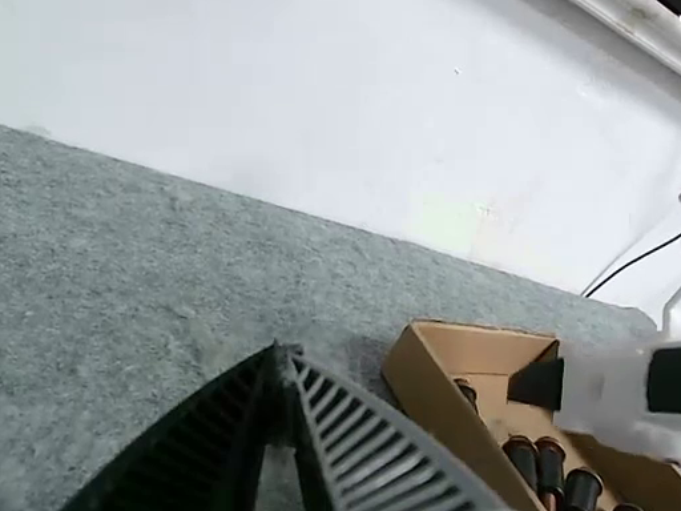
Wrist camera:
point (189, 208) → the box seen at (423, 371) length: 0.201 m
Euclidean point (667, 178)–point (432, 133): 0.290 m
depth to the box seen at (423, 371): 0.339 m
